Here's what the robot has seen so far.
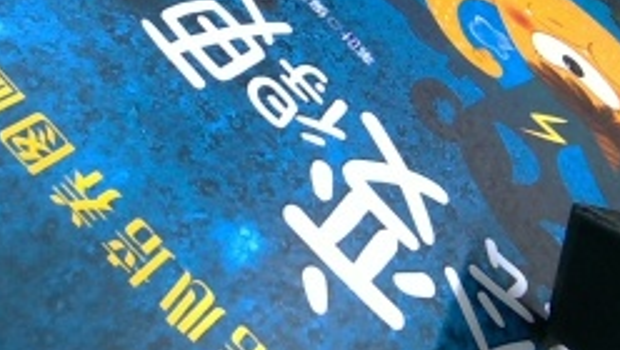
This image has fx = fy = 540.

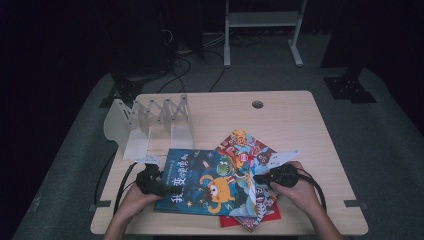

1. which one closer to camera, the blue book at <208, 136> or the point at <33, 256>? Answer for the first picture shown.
the point at <33, 256>
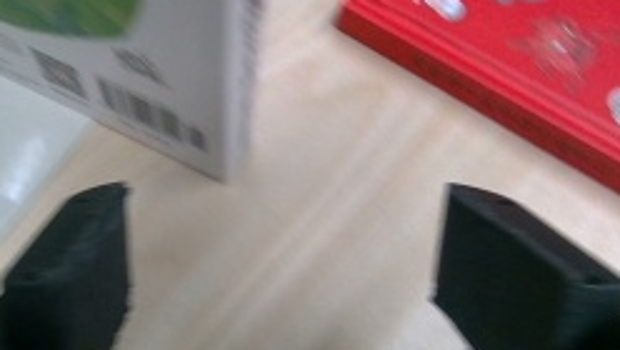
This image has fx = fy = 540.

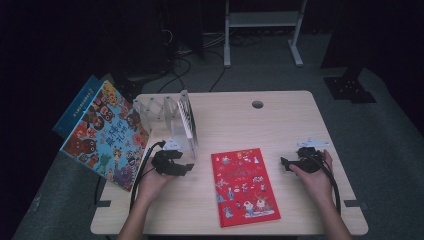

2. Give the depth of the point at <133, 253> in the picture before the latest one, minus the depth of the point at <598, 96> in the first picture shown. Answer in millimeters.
-42 millimetres
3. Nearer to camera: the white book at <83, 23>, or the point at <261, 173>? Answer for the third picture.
the white book at <83, 23>
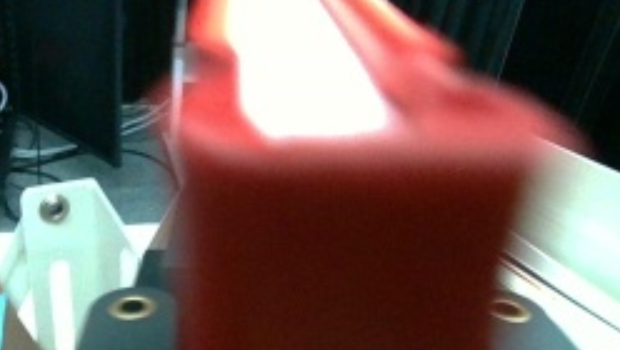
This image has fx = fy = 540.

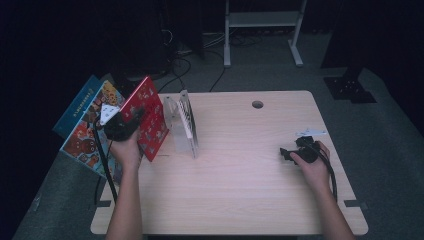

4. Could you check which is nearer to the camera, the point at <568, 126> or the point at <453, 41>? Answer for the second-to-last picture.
the point at <568, 126>
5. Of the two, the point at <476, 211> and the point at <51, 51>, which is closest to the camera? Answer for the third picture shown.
the point at <476, 211>
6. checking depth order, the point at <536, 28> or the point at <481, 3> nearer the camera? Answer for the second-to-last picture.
the point at <536, 28>
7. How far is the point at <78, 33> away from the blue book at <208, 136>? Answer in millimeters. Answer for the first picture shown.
26 millimetres
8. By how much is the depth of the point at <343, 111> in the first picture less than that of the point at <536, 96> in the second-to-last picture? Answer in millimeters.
1604 millimetres
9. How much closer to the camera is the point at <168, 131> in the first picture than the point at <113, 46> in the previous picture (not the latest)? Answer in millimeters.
1281 millimetres
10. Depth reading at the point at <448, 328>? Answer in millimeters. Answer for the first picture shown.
90 millimetres
